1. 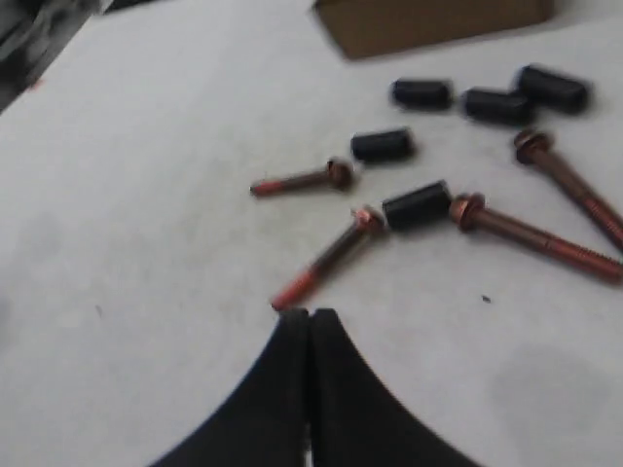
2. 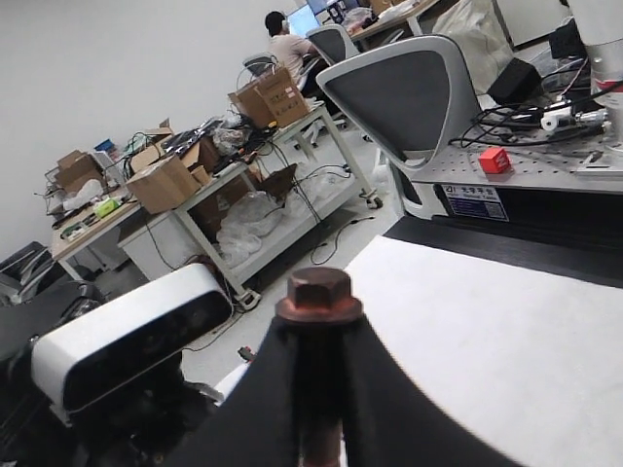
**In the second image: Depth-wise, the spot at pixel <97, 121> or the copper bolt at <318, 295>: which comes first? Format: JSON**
{"value": "copper bolt at <318, 295>"}

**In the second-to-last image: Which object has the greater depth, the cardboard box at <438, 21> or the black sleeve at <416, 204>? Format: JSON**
{"value": "cardboard box"}

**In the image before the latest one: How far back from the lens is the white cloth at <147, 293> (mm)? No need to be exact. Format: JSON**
{"value_mm": 310}

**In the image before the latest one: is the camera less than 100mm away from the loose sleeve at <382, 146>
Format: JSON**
{"value": false}

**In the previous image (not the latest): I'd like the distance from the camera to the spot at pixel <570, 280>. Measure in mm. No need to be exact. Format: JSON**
{"value_mm": 190}

